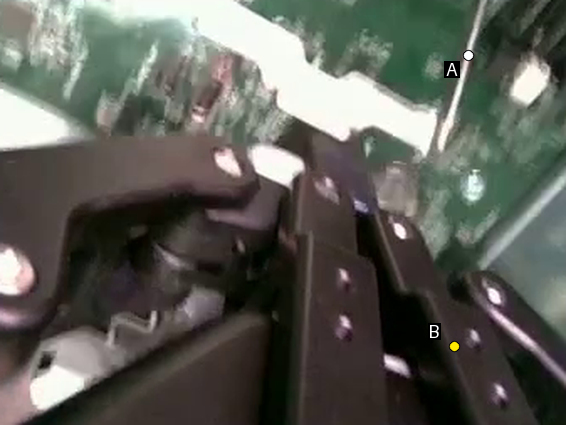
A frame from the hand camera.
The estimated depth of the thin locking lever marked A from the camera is 19 cm.
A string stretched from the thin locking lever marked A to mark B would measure 12 cm.
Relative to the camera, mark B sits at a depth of 9 cm.
